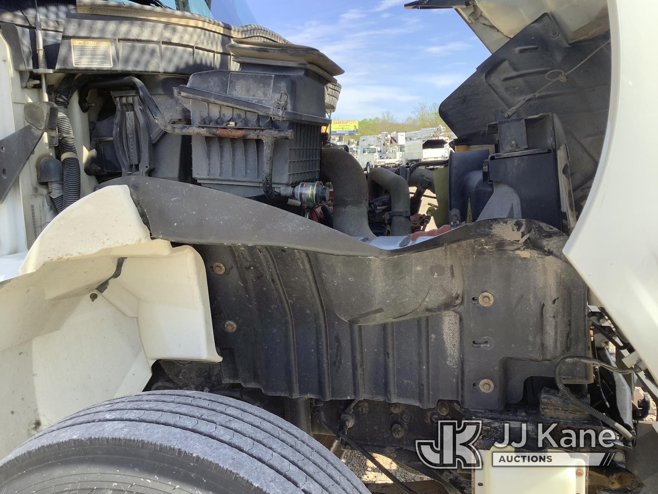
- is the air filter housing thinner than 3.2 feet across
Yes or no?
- yes
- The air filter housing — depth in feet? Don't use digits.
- six feet
